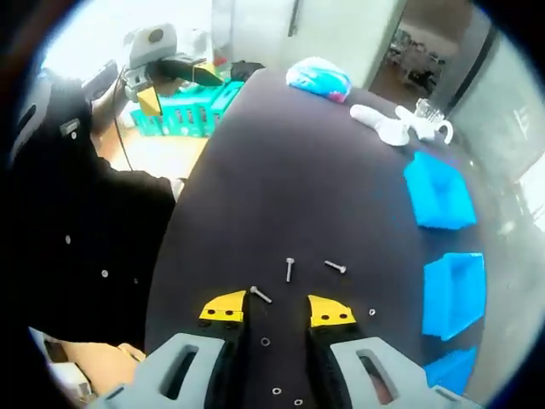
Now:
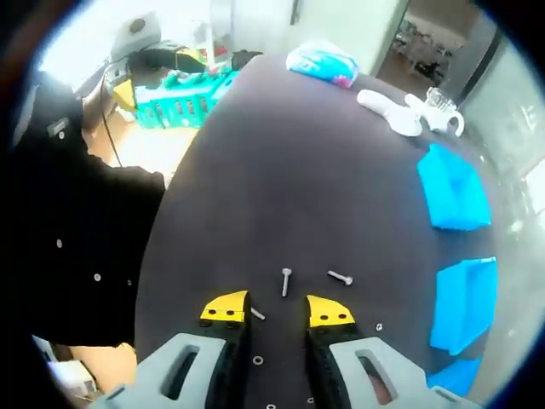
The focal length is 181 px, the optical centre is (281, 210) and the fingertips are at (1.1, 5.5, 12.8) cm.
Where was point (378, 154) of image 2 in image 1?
[368, 163]
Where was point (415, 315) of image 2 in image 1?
[407, 306]
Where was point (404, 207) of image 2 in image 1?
[391, 209]
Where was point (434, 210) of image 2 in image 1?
[419, 211]
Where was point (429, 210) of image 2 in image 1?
[414, 211]
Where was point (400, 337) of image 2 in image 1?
[394, 327]
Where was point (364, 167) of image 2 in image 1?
[357, 174]
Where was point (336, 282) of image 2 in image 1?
[332, 271]
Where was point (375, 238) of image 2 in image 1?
[365, 235]
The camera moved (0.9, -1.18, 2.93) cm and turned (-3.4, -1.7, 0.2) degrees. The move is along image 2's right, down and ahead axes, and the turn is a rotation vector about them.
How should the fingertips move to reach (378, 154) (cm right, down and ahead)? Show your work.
Same point in image 1: (368, 163)
Lens distortion: too large to triangulate
Estimated depth ≈ 22.7 cm
Right of the camera ≈ 14.0 cm
Down from the camera ≈ -8.1 cm
Offset = (right, down, depth) − fingertips = (14.0, -8.1, 22.7) − (1.1, 5.5, 12.8) = (12.9, -13.6, 9.9) cm
Between the fingers? no
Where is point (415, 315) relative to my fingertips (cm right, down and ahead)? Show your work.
Same point in image 1: (407, 306)
Lens distortion: too large to triangulate
Estimated depth ≈ 14.6 cm
Right of the camera ≈ 16.3 cm
Down from the camera ≈ 12.8 cm
Offset = (right, down, depth) − fingertips = (16.3, 12.8, 14.6) − (1.1, 5.5, 12.8) = (15.2, 7.3, 1.8) cm
Between the fingers? no
